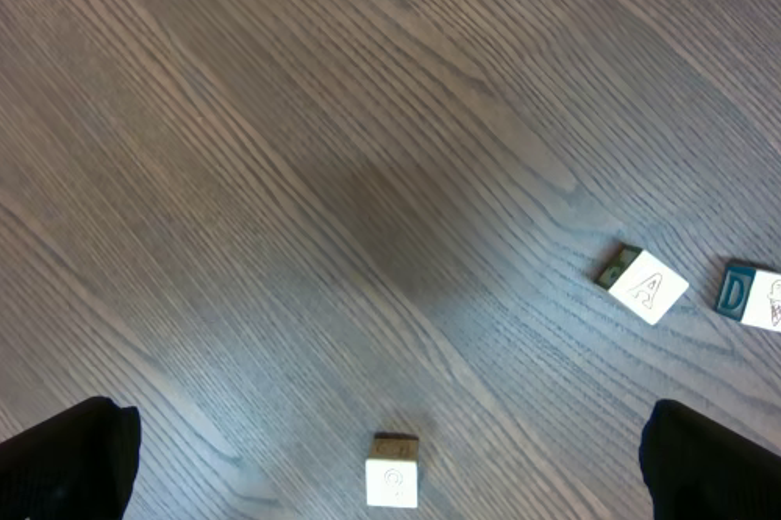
[request] Give me the side offset to the small pale cube @ column 391, row 464, measured from the fingertips. Give it in mm. Just the number. Positive means right.
[reply] 13
[request] Teleop question: on the wrist feed, do I drive up or down to aim at the small pale cube @ column 391, row 464?
[reply] down
[request] how far in front of the tool tip is the small pale cube @ column 391, row 464, along the approach
Give it in mm. Just the number.
[reply] 145
